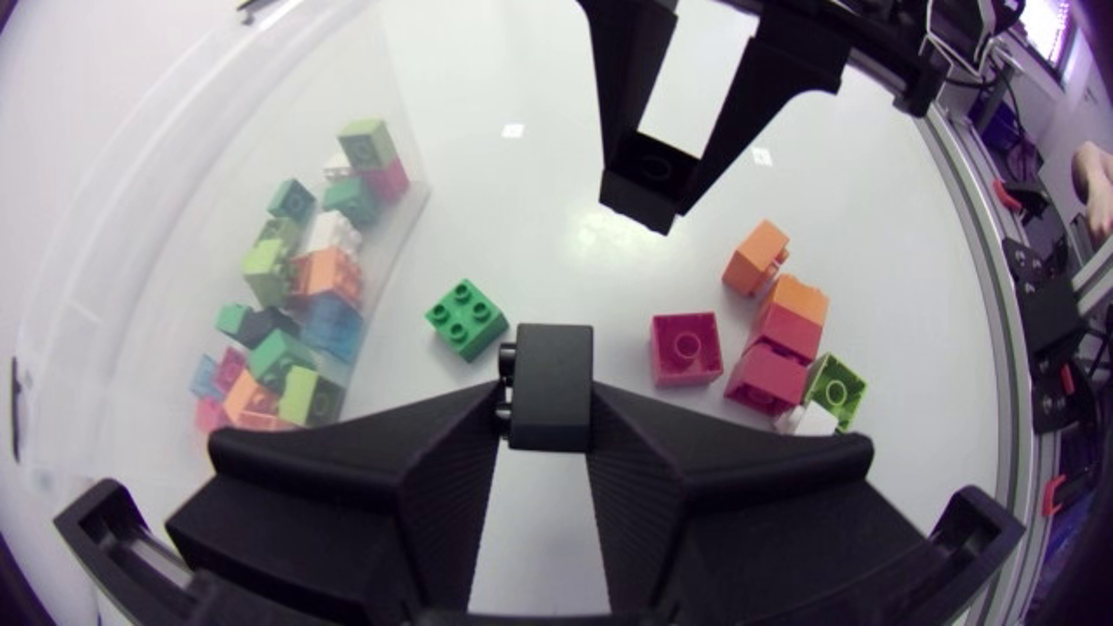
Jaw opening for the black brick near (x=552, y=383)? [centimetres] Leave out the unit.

2.0

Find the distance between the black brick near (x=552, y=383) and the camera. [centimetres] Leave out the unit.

9.8

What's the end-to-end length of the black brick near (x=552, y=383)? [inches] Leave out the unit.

1.3

